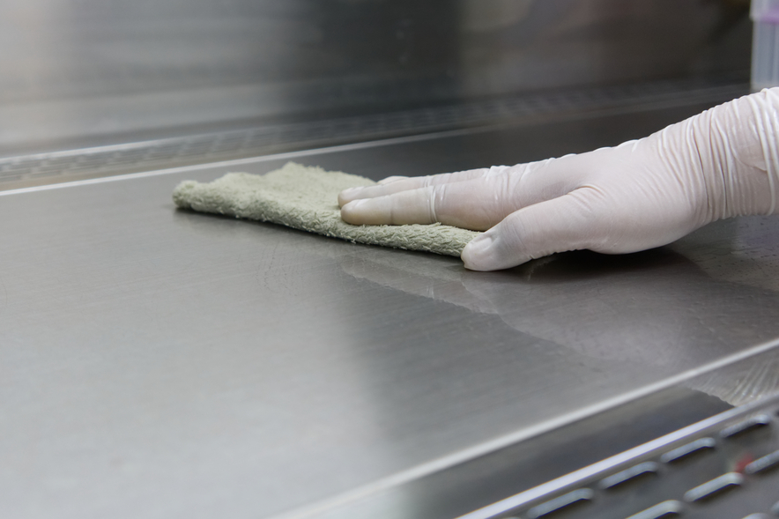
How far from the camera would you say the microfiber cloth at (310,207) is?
20.1 inches
